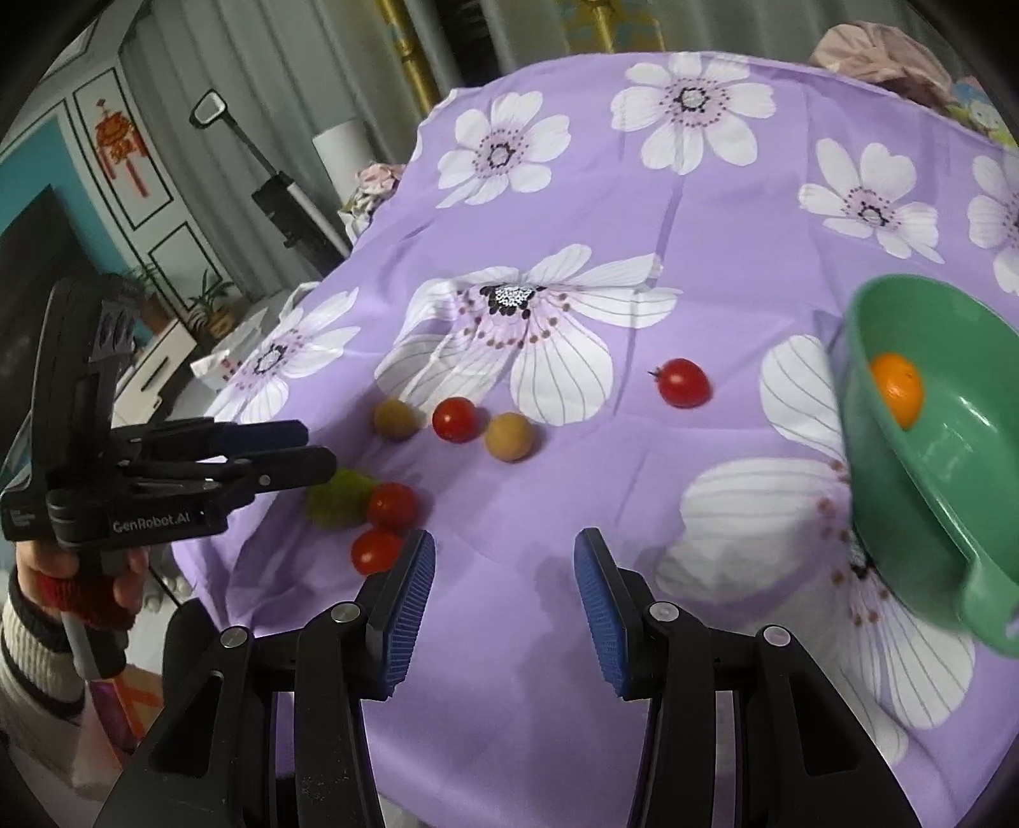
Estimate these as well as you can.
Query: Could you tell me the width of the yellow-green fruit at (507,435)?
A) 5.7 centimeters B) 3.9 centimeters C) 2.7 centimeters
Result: C)
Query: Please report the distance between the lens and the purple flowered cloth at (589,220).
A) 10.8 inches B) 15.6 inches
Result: B)
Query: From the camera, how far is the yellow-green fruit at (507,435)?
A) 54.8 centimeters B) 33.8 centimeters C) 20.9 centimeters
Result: C)
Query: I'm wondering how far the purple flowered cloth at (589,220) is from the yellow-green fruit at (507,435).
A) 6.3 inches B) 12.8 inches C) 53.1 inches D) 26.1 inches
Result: B)
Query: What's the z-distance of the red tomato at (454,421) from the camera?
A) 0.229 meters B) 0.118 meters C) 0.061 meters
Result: A)
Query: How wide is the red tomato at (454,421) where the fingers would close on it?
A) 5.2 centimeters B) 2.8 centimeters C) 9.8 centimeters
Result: B)
